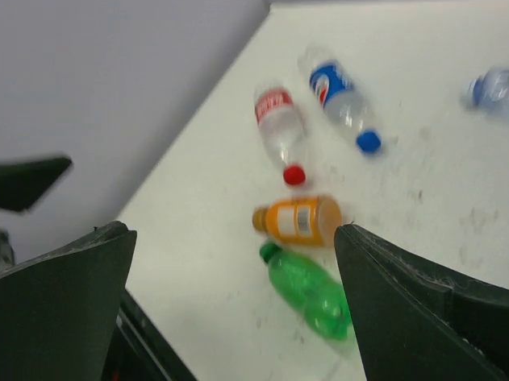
1. Do you think the green bottle located at x=312, y=292 or the red-capped bottle located at x=279, y=119 is closer to the camera?
[a] the green bottle [b] the red-capped bottle
[a]
2. the green bottle located at x=312, y=292, width
[a] 57 millimetres [b] 81 millimetres
[a]
3. What's the end-to-end length of the orange bottle located at x=301, y=220?
[a] 57 millimetres [b] 262 millimetres [c] 560 millimetres [d] 122 millimetres
[d]
